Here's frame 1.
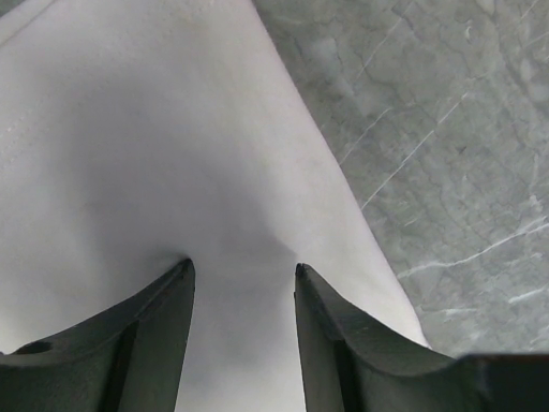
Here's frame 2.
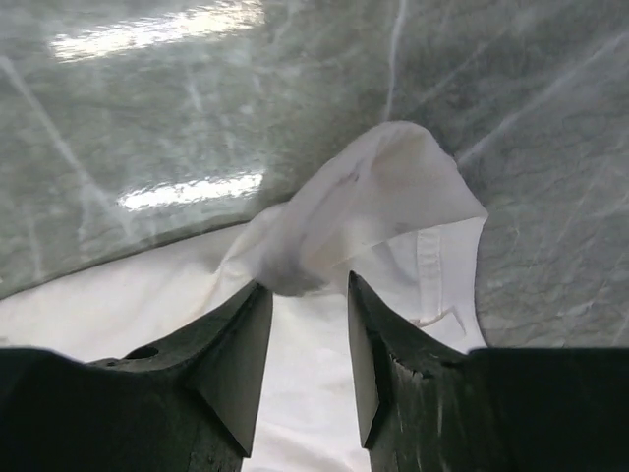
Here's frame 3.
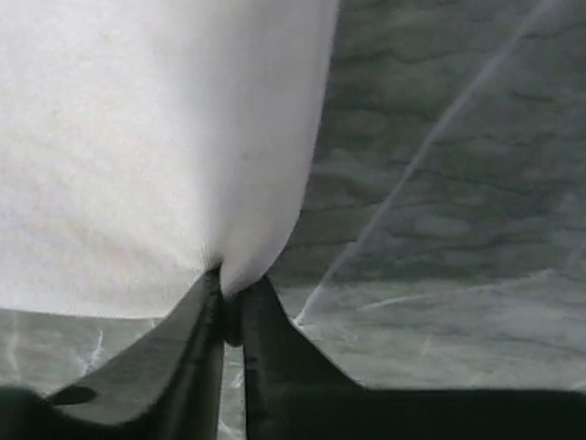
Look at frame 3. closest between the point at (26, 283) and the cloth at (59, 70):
the cloth at (59, 70)
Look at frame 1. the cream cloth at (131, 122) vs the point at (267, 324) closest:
the cream cloth at (131, 122)
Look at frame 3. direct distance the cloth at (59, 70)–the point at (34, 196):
38 mm
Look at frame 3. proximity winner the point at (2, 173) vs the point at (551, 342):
the point at (2, 173)
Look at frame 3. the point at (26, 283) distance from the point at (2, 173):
39 mm
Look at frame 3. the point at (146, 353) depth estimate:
90 mm
